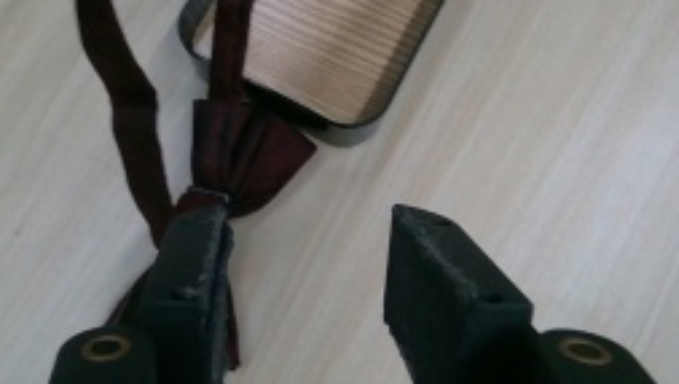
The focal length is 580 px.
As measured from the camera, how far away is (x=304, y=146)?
0.266 m

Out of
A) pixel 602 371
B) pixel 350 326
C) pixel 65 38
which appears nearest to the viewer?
pixel 602 371

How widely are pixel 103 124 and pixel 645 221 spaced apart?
24.9 cm

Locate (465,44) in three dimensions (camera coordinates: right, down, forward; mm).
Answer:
(58, -69, 288)

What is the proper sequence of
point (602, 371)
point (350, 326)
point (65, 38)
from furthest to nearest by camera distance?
point (65, 38) > point (350, 326) > point (602, 371)

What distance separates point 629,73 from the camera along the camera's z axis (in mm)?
290

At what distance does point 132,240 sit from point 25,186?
0.059m

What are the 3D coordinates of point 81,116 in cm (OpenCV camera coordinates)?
(-12.3, -3.6, 26.6)

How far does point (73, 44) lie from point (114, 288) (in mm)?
123

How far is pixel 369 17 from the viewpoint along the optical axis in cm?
27.8

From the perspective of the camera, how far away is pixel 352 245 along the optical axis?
0.262m

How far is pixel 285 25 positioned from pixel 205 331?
0.223m

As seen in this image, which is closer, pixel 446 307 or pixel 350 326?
pixel 446 307

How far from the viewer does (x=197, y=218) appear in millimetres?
98

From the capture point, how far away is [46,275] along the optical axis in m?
0.248

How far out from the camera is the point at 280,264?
258 millimetres

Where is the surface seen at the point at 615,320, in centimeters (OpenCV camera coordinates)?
(11.6, 5.5, 26.4)

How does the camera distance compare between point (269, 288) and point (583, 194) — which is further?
point (583, 194)

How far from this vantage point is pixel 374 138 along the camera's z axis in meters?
0.274

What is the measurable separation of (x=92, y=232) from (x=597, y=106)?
238 millimetres

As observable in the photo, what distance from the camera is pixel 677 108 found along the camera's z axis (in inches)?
11.33

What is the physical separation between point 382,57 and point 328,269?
10.0 centimetres

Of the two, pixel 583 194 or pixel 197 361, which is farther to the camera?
pixel 583 194
